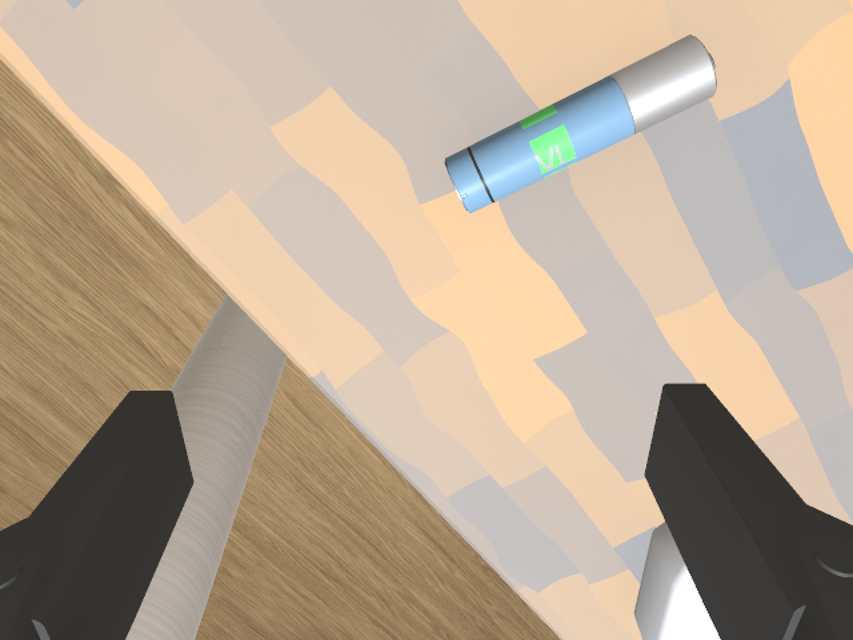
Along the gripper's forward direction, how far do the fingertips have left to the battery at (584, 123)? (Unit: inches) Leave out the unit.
0.8

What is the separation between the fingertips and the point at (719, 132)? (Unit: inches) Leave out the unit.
3.0

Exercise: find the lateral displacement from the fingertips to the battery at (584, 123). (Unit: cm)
2.7 to the right

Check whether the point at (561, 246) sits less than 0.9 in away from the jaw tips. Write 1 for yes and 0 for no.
0

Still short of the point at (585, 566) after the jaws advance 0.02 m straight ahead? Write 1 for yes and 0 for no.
1

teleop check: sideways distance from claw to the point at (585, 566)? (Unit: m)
0.043 to the right

